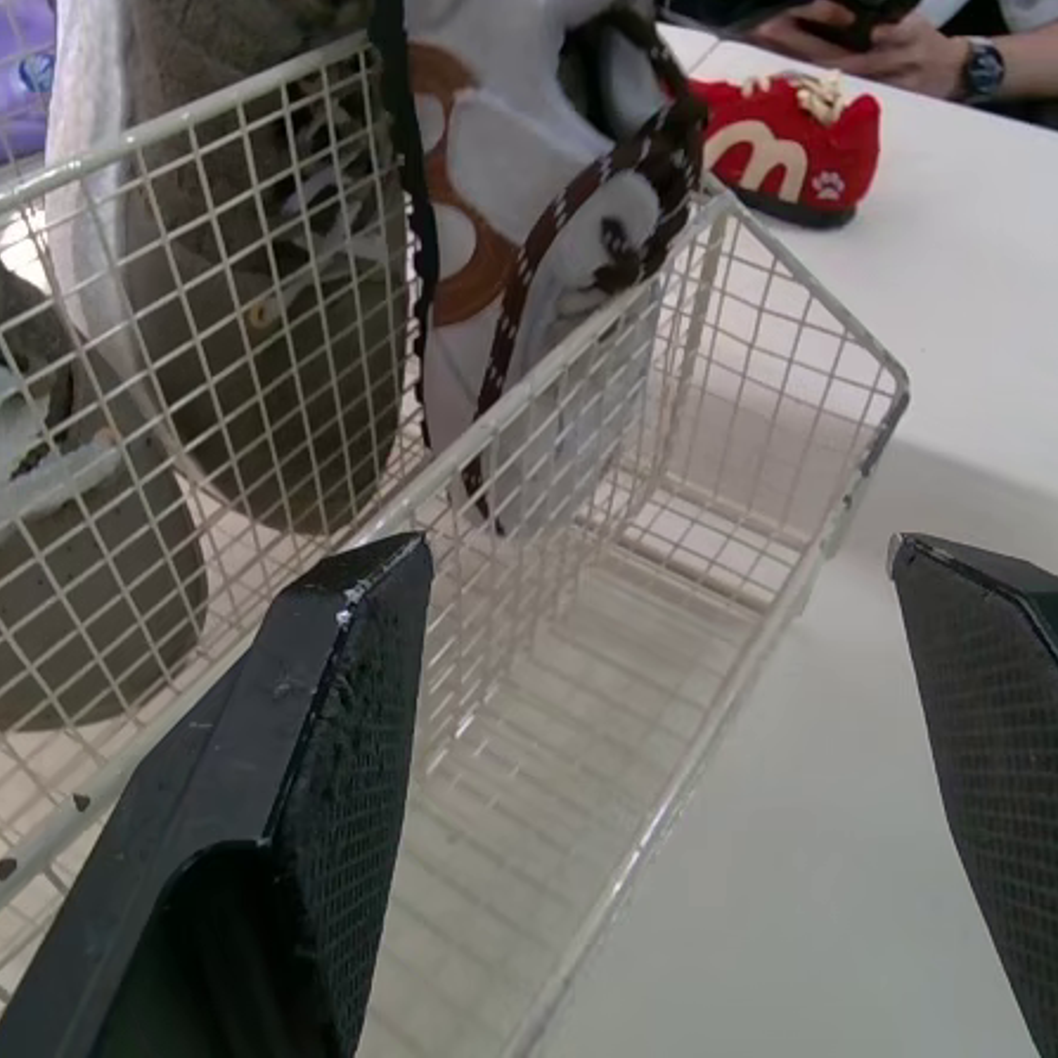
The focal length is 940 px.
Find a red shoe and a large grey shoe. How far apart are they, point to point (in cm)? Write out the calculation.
Red shoe: pixel (794, 145), depth ≈ 50.3 cm
Large grey shoe: pixel (261, 299), depth ≈ 22.9 cm
Difference across the image ≈ 23.8 cm
Depth difference = 50.3 − 22.9 = 27.4 cm
Total distance = √(difference across the image² + depth difference²) = √(23.8² + 27.4²) = 36.3 cm
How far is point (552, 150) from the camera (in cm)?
18.6
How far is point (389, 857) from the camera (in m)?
0.081
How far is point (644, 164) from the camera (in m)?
0.188
